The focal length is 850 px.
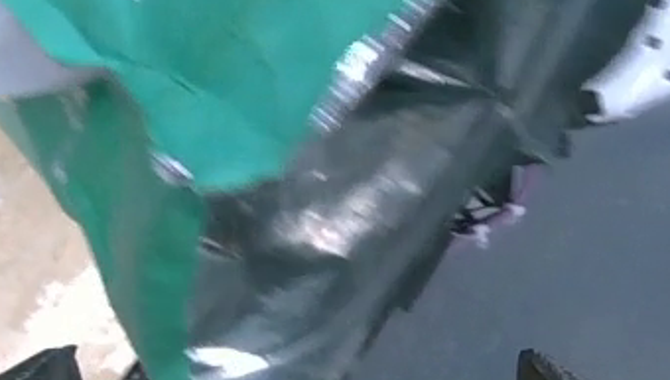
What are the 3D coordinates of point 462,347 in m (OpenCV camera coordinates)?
(0.086, 0.107, 0.570)

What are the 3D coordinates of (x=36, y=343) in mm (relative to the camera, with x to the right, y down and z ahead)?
(-147, 76, 413)

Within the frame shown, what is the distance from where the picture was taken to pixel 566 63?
186 mm

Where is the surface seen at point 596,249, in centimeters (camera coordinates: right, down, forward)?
(20.5, 4.7, 66.0)

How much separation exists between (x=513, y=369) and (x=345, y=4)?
0.504 meters

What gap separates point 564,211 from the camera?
2.106ft

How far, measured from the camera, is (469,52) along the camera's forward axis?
0.593 feet

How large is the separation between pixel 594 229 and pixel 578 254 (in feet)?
0.092

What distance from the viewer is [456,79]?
0.179 m

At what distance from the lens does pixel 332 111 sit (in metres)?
0.138

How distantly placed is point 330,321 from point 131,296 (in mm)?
43

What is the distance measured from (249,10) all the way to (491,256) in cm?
47.5

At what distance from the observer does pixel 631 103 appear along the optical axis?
1.357 ft

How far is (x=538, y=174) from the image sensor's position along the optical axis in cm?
62.6

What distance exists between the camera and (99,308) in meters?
0.433

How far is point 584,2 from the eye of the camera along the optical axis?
0.590 ft
